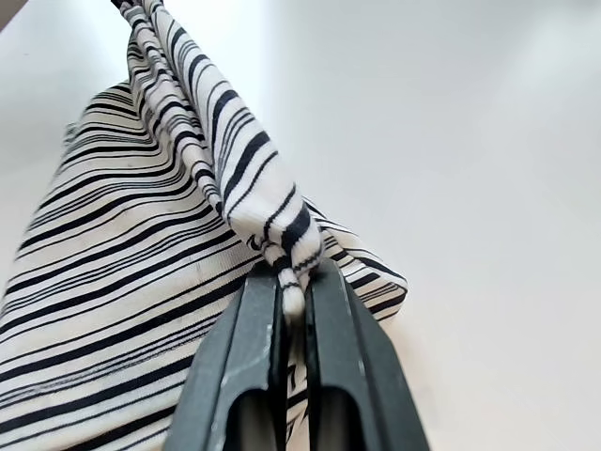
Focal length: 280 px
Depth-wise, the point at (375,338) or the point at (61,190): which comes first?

point at (375,338)

